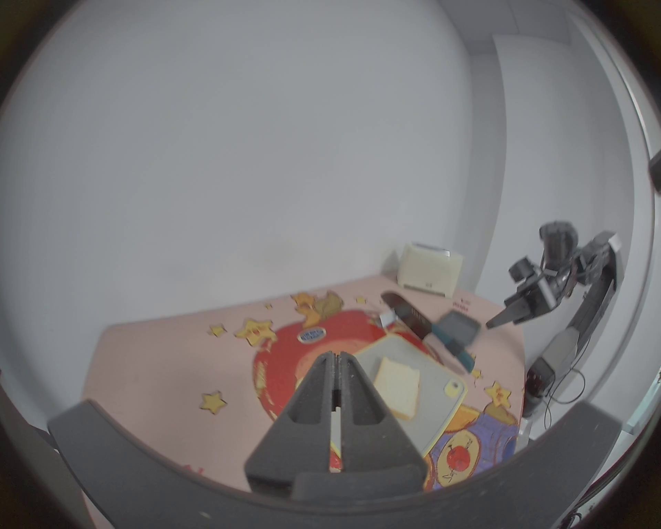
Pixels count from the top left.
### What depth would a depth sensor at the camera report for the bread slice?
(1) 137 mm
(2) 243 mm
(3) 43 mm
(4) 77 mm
2

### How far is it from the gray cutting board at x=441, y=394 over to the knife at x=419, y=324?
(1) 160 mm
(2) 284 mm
1

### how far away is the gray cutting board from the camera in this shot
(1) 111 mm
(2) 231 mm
2

